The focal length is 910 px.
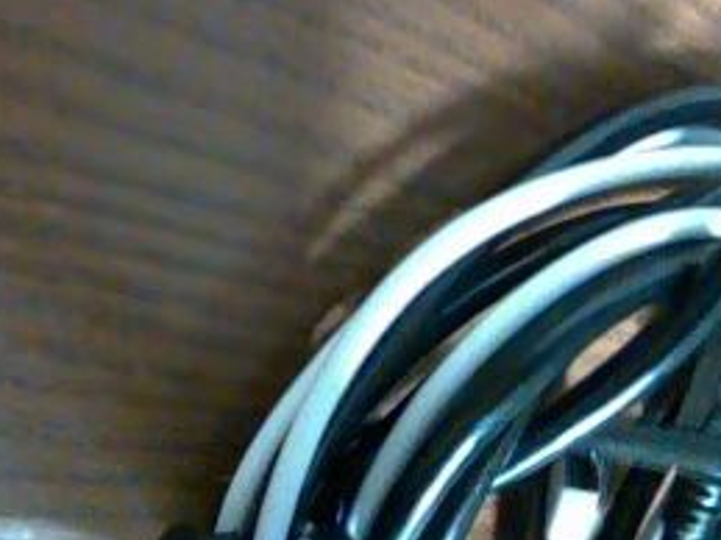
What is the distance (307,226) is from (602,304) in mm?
35

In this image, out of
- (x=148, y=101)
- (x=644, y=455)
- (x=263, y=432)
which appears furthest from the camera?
(x=644, y=455)

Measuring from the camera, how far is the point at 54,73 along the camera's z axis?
0.220 feet

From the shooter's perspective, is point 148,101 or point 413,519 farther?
point 413,519

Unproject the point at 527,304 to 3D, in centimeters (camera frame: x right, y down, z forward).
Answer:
(1.7, 0.4, 9.8)

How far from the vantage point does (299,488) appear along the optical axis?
0.294ft

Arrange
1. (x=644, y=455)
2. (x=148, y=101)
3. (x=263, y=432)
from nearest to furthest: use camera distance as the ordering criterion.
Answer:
(x=148, y=101)
(x=263, y=432)
(x=644, y=455)

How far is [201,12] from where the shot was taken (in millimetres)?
71

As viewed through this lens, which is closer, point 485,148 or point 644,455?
point 485,148

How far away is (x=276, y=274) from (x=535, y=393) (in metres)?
0.032

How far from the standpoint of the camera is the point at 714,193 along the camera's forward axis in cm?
10.8

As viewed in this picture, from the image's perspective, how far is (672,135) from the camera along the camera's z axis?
0.342 ft

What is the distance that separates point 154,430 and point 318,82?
1.50 inches

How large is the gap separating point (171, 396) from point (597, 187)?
0.050 metres

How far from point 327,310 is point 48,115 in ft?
0.122

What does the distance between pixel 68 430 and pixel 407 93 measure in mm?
45

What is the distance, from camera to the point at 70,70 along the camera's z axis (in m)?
0.068

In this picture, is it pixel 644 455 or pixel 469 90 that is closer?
pixel 469 90

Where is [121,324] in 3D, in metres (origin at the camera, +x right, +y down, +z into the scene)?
(-0.022, 0.005, 0.081)

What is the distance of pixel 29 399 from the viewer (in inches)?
3.14

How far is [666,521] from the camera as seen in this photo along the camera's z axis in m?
0.127

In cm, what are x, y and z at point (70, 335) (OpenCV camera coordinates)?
(-2.6, 0.6, 7.9)

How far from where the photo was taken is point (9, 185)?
6.9 cm
